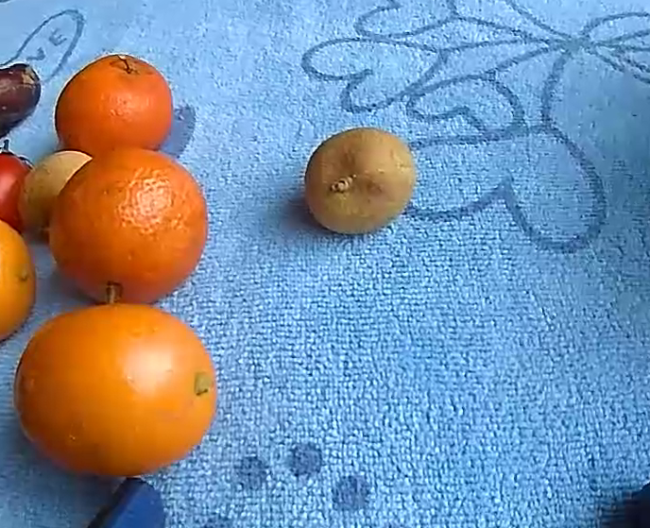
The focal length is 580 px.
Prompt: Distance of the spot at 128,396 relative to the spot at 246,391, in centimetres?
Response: The distance is about 3.2cm.

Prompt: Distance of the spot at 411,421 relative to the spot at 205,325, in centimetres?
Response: The distance is about 5.5cm.

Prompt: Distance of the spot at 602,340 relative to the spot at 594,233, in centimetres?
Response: The distance is about 3.3cm.

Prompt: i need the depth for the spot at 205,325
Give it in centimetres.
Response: Roughly 13.7cm.

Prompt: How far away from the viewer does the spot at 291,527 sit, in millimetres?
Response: Around 102mm.

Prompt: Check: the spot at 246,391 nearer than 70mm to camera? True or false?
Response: false

